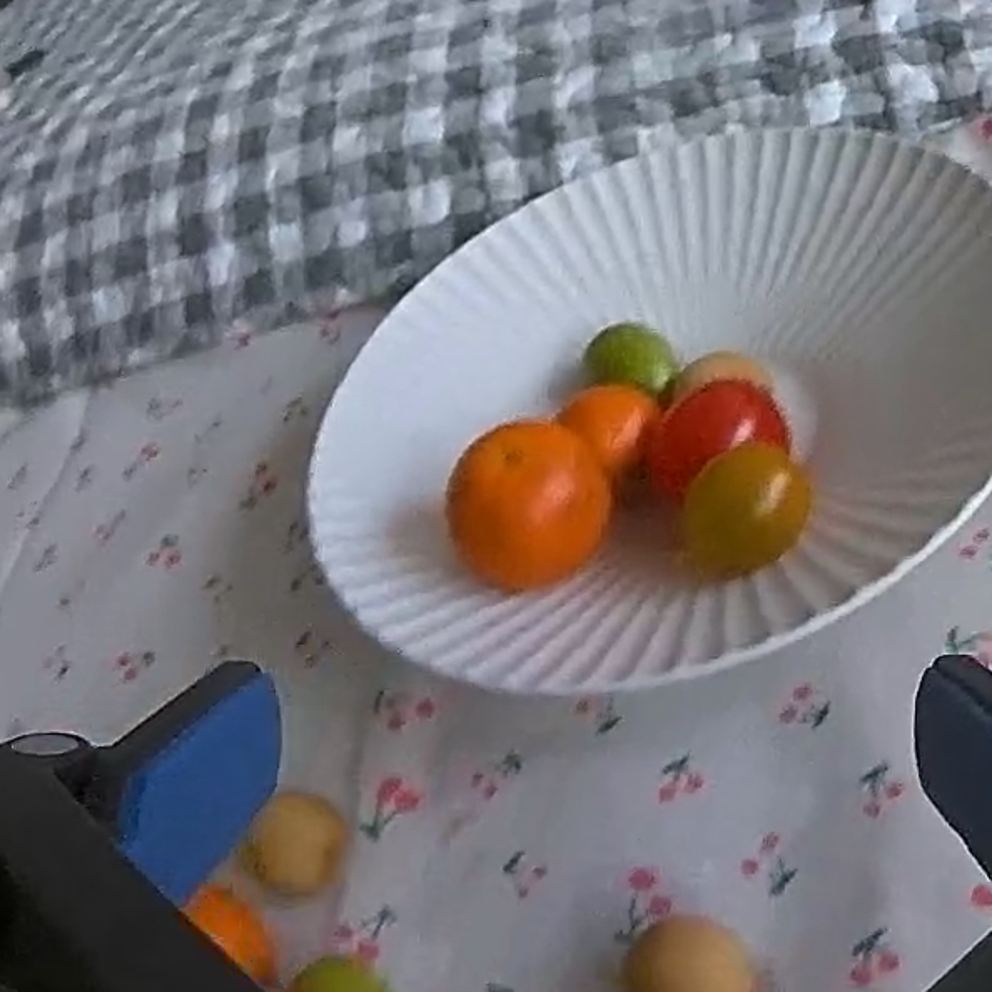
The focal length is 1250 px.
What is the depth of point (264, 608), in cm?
38.4
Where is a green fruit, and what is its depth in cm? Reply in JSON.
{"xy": [630, 351], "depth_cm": 37.0}
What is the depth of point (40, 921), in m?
0.07
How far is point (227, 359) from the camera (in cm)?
49.8
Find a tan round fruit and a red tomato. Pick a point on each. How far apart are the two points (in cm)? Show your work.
Tan round fruit: pixel (685, 969), depth ≈ 23.3 cm
Red tomato: pixel (723, 411), depth ≈ 32.5 cm
Difference across the image ≈ 11.2 cm
Depth difference = 32.5 - 23.3 = 9.2 cm
Straight-line distance = √(difference across the image² + depth difference²) = √(11.2² + 9.2²) = 14.5 cm
